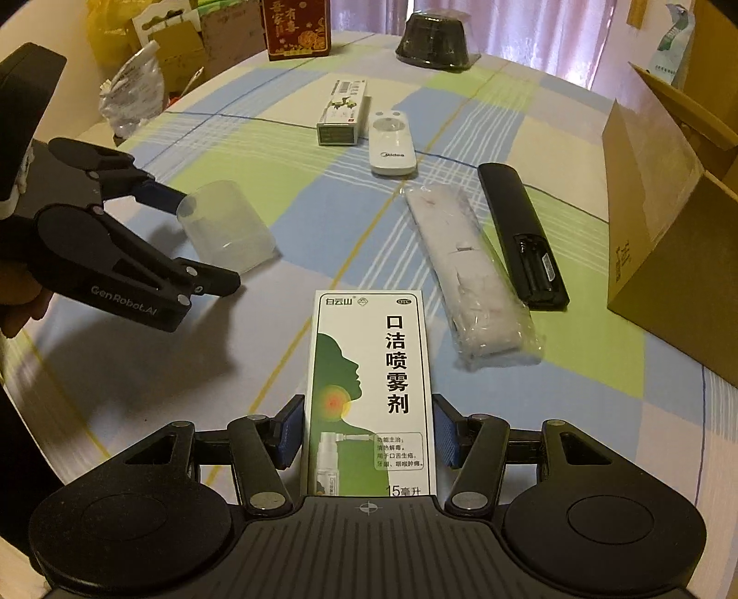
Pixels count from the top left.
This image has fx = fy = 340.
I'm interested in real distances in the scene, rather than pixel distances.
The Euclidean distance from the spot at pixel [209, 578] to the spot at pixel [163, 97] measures 1341 millimeters.
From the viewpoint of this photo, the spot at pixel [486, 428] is 88 millimeters away.
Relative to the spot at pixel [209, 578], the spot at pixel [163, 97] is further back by 819 millimeters.
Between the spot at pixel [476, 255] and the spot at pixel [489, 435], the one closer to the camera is the spot at pixel [489, 435].
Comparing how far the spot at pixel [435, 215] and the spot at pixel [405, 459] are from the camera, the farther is the spot at pixel [435, 215].
